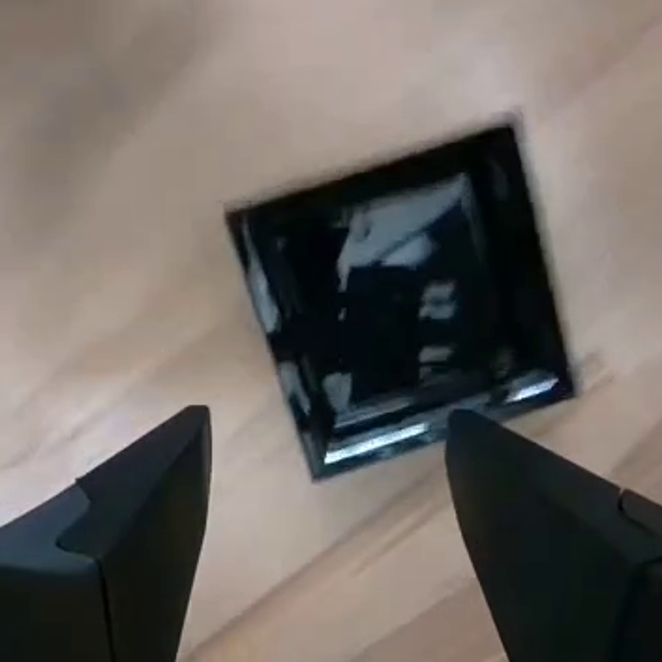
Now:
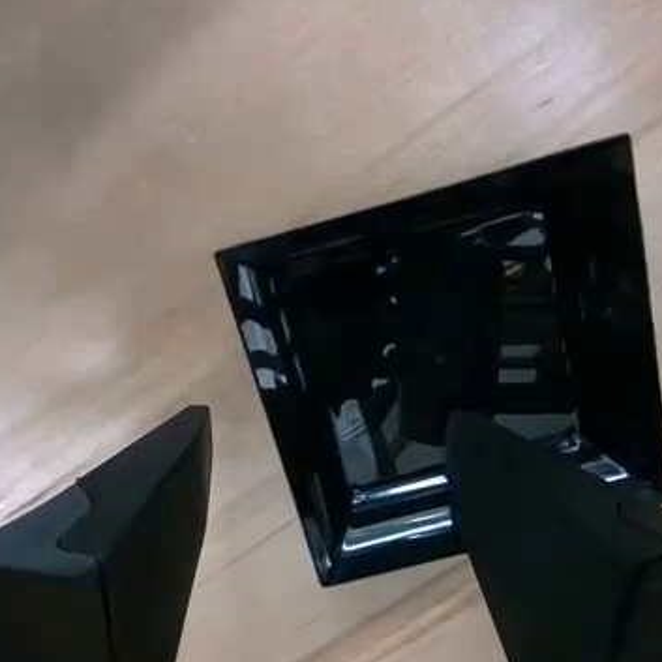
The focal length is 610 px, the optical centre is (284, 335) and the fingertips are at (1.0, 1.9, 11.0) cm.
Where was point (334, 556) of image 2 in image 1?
[323, 462]
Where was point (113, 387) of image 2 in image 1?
[140, 331]
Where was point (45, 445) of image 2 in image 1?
[85, 387]
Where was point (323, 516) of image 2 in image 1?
[315, 432]
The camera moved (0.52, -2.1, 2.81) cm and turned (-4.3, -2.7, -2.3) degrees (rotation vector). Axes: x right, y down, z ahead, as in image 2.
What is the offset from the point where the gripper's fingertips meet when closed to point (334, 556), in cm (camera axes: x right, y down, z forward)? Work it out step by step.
Same point in image 1: (323, 462)
Lens distortion: small
Corrected for the turn = (323, 462) rotated by (4.3, 2.7, 2.3) degrees = (347, 417)
Parallax in y = 417 - 556 = -139 px
Pixels from centre = 417 - 335 = 82 px
Depth = (focal length * move down - pixels from centre * move ahead) / parallax = (610 * (-2.1) - 82 * 2.81) / (-139) = (-1281 - 230.42) / (-139) = -1511.42 / (-139) = 10.9 cm
Right of the camera = (x - centre x) * depth / focal length = (334 - 284) * 10.9 / 610 = 0.9 cm
Down from the camera = (y - centre y) * depth / focal length = (556 - 335) * 10.9 / 610 = 3.9 cm
From the fingertips = (right, down, depth) - fingertips = (0.9, 3.9, 10.9) - (1.0, 1.9, 11.0) = (-0.1, 2.0, -0.1) cm
Between the fingers? no
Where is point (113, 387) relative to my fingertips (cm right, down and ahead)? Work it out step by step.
Same point in image 1: (140, 331)
Lens distortion: small
Corrected for the turn = (140, 331) rotated by (4.3, 2.7, 2.3) degrees = (171, 280)
Parallax in y = 280 - 387 = -107 px
Pixels from centre = 280 - 335 = -55 px
Depth = (focal length * move down - pixels from centre * move ahead) / parallax = (610 * (-2.1) - (-55) * 2.81) / (-107) = (-1281 - (-154.55)) / (-107) = -1126.45 / (-107) = 10.5 cm
Right of the camera = (x - centre x) * depth / focal length = (113 - 284) * 10.5 / 610 = -2.9 cm
Down from the camera = (y - centre y) * depth / focal length = (387 - 335) * 10.5 / 610 = 0.9 cm
From the fingertips = (right, down, depth) - fingertips = (-2.9, 0.9, 10.5) - (1.0, 1.9, 11.0) = (-3.9, -1.0, -0.5) cm
Between the fingers? maybe
